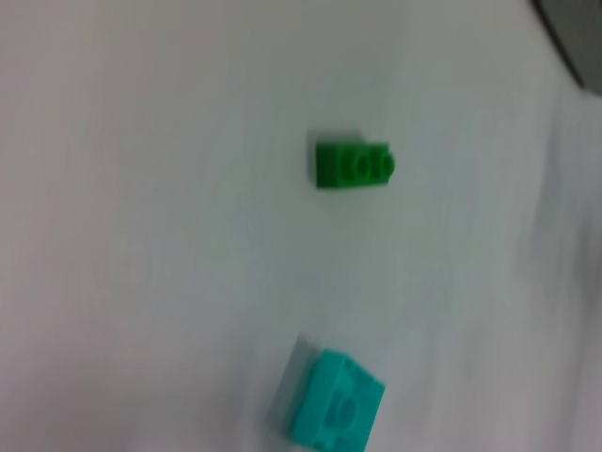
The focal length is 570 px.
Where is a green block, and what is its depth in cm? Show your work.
Pixel: (345, 165)
Opposite edges: (355, 142), (355, 186)
Apparent span = 186 - 142 = 44 px
Real span: about 1.5 cm
Depth = focal length * real span / apparent span = 570 * 1.5 / 44 = 19.4 cm
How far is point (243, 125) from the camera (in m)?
0.16
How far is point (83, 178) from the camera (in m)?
0.12
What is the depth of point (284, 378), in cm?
18.3
